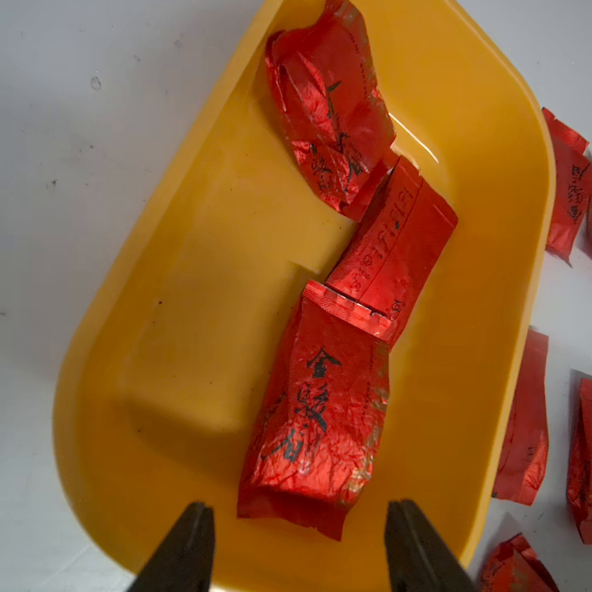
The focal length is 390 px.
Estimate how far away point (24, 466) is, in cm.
14.8
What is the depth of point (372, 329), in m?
0.201
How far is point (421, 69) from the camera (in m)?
0.214
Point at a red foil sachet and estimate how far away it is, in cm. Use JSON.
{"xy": [319, 422], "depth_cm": 16.8}
